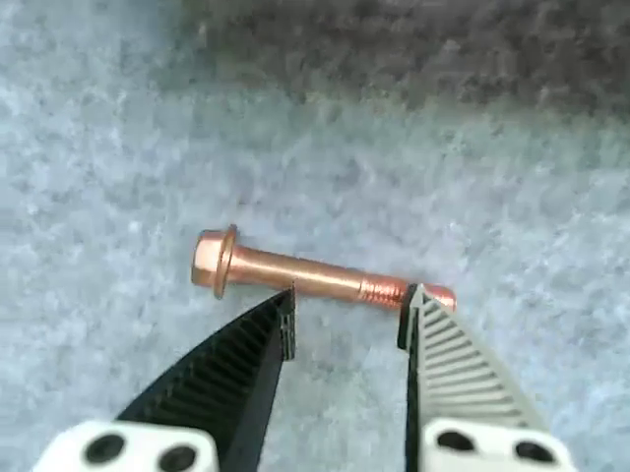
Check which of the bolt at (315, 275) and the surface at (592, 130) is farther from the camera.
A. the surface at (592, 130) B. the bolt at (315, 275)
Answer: B
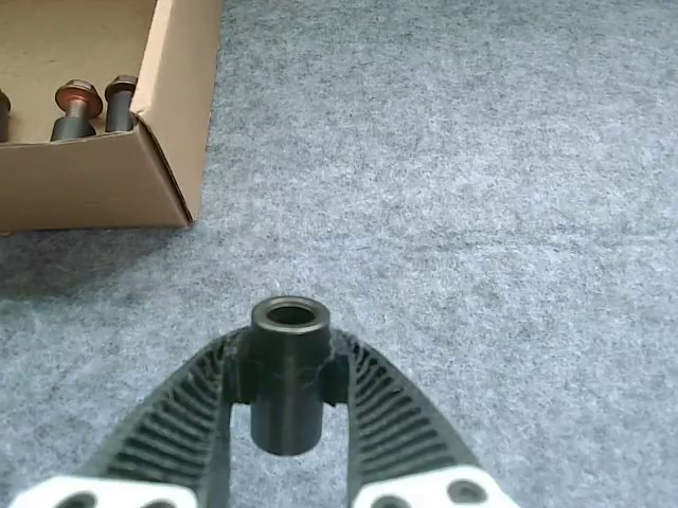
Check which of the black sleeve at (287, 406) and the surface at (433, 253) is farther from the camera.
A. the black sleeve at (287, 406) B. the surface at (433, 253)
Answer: B
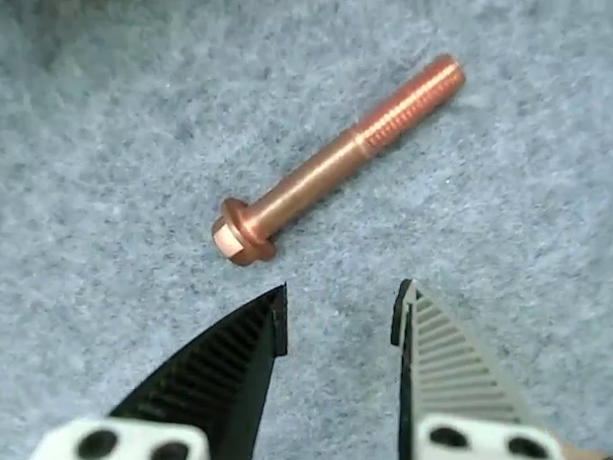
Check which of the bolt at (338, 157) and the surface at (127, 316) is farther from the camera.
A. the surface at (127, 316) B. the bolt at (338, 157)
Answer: A
